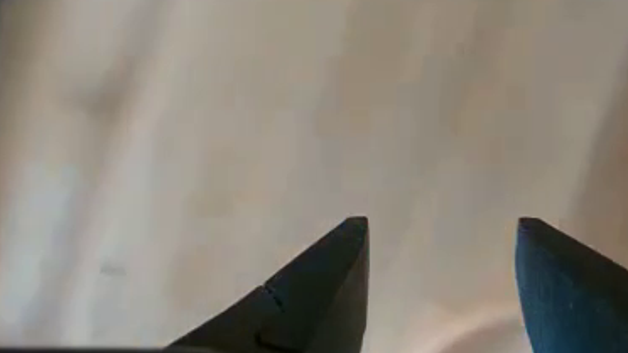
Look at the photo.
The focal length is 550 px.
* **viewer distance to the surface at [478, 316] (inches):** 11
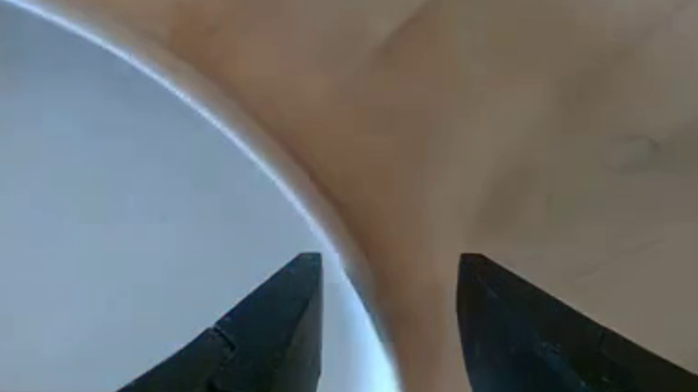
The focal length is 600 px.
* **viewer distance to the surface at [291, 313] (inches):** 3
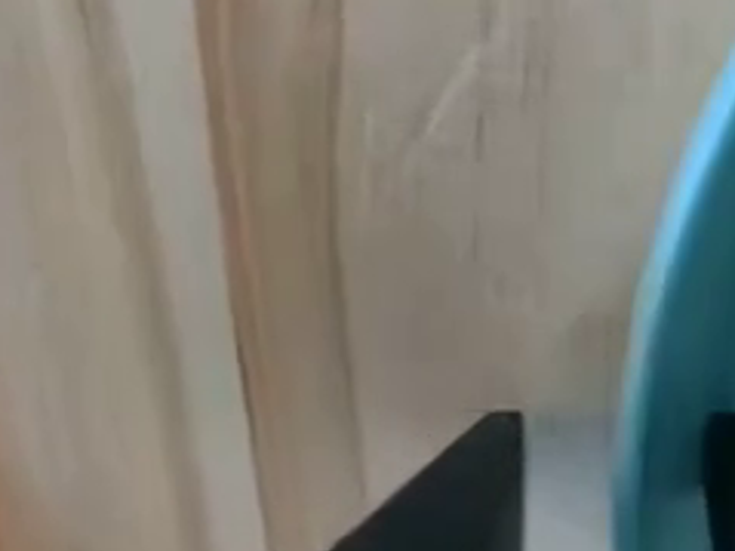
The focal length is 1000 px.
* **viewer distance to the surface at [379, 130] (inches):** 4
